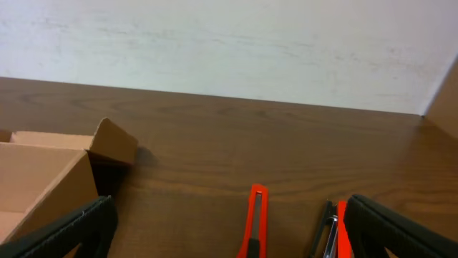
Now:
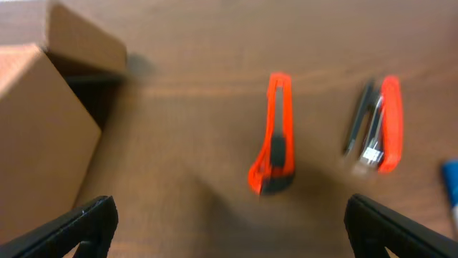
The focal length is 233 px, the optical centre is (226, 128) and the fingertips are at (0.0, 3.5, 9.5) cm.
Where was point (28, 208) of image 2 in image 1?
out of view
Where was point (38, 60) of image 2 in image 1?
[82, 159]
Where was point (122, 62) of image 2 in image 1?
[133, 155]
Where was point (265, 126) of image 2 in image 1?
[244, 230]
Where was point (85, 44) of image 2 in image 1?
[113, 143]
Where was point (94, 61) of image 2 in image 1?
[115, 156]
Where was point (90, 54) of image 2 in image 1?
[114, 150]
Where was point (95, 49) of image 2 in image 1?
[118, 146]
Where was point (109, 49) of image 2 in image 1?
[127, 146]
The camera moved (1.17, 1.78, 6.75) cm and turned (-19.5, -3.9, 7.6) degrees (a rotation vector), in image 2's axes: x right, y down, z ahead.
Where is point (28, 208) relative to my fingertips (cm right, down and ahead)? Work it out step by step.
Match in image 1: out of view, so can't triangulate
Depth ≈ 15.2 cm
Right of the camera ≈ -13.1 cm
Down from the camera ≈ 5.3 cm
From the fingertips = (right, down, depth) − fingertips = (-13.1, 5.3, 15.2) − (0.0, 3.5, 9.5) = (-13.1, 1.8, 5.7) cm
If I closed now, would that point be between the fingertips? no
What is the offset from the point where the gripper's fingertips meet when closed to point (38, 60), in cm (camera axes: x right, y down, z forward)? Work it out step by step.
Match in image 1: (82, 159)
Lens distortion: small
With the camera's turn undone = (82, 159) rotated by (19.5, 3.9, -7.6) degrees = (103, 97)
Parallax in x = 103 − 38 = 65 px
Pixels from centre = 103 − 226 = -123 px
Depth = (focal length × move right − pixels from centre × move ahead) / parallax = (233 × 1.17 − (-123) × 6.75) / 65 = (272.61 − (-830.25)) / 65 = 1102.86 / 65 = 17.0 cm
Right of the camera ≈ -14.0 cm
Down from the camera ≈ -5.0 cm
From the fingertips = (right, down, depth) − fingertips = (-14.0, -5.0, 17.0) − (0.0, 3.5, 9.5) = (-14.0, -8.5, 7.5) cm
If I closed now, would that point be between the fingertips? no
